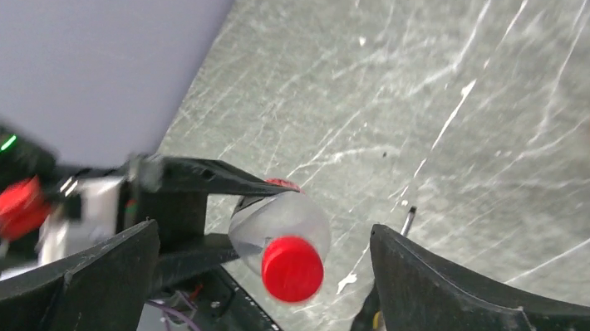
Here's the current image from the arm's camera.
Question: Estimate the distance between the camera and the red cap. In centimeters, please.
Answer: 17.4 cm.

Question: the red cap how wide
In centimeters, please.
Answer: 3.0 cm.

